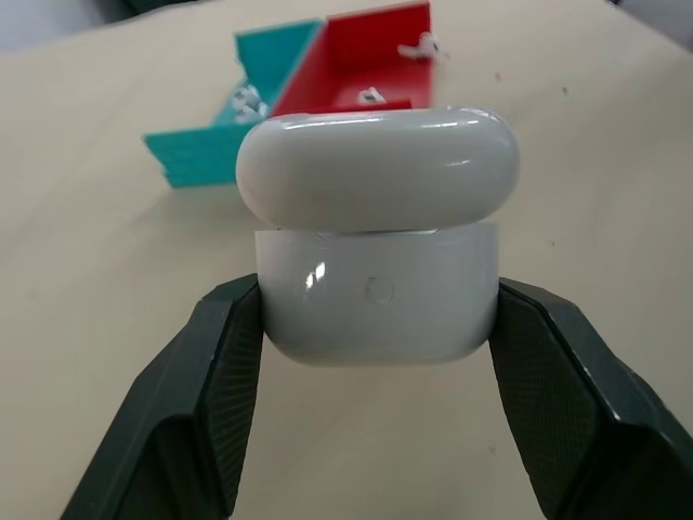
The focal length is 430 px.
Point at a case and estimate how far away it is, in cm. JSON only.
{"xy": [379, 254], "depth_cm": 8.2}
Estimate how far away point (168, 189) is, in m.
0.312
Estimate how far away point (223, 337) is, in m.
0.070
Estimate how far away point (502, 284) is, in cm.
9.3
